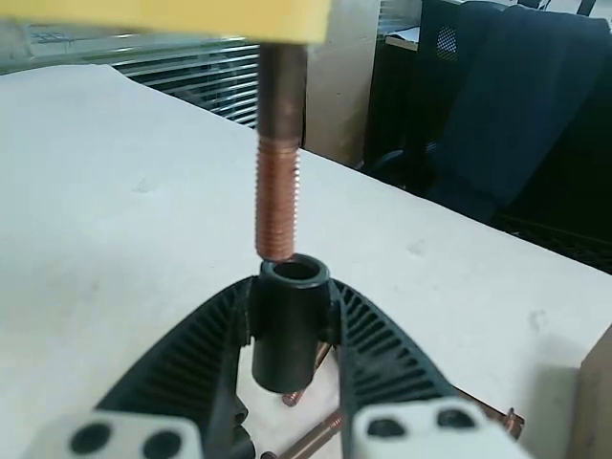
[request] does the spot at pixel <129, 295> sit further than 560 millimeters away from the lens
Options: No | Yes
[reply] No
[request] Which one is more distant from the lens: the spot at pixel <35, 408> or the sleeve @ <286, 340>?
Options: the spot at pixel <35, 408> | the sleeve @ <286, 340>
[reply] the spot at pixel <35, 408>
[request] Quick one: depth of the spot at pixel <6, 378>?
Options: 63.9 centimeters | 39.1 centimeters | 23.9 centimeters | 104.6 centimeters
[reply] 23.9 centimeters
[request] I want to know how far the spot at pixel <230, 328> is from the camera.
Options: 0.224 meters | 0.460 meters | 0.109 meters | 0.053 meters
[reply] 0.109 meters
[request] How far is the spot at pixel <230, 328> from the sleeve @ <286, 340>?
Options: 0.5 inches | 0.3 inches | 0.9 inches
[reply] 0.9 inches
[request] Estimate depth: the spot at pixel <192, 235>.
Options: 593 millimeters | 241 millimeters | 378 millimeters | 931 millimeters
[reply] 378 millimeters
